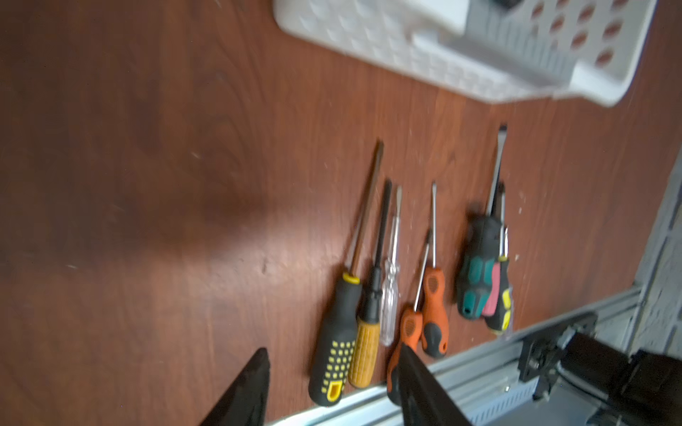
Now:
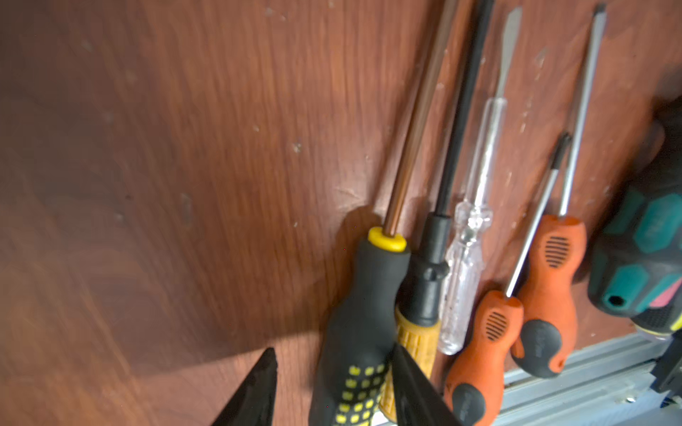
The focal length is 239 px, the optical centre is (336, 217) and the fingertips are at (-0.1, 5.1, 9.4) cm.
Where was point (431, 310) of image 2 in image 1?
[375, 315]
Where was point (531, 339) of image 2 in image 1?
[428, 334]
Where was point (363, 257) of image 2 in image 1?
[339, 286]
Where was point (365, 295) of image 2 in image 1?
[343, 305]
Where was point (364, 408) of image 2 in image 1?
[340, 370]
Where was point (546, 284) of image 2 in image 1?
[431, 302]
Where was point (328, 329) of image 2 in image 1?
[321, 327]
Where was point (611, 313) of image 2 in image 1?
[467, 318]
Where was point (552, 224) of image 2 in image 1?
[429, 270]
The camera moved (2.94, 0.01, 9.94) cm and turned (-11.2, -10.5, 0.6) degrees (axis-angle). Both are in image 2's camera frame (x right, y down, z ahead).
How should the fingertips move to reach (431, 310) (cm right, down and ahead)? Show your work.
In image 1: (375, 315)
Lens distortion: small, but non-square pixels can throw off triangulation
Depth by eye ~ 9.6 cm
Right of the camera ~ 3.8 cm
Down from the camera ~ 3.5 cm
Offset = (right, down, depth) - fingertips = (3.8, 3.5, 9.6) - (-0.1, 5.1, 9.4) = (3.9, -1.6, 0.2) cm
If I closed now, would that point be between the fingertips? maybe
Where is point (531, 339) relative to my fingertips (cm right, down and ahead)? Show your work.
In image 1: (428, 334)
Lens distortion: small
With the camera's turn undone = (428, 334) rotated by (11.2, 10.5, -0.6) degrees = (474, 287)
Parallax in x = 474 - 531 = -57 px
Pixels from centre = 474 - 336 = 138 px
Depth = (focal length * move right - pixels from centre * move ahead) / parallax = (239 * 2.94 - 138 * 9.94) / (-57) = (702.66 - 1371.72) / (-57) = -669.06 / (-57) = 11.7 cm
Right of the camera ~ 9.6 cm
Down from the camera ~ 5.6 cm
Offset = (right, down, depth) - fingertips = (9.6, 5.6, 11.7) - (-0.1, 5.1, 9.4) = (9.7, 0.5, 2.3) cm
If I closed now, would that point be between the fingertips? no
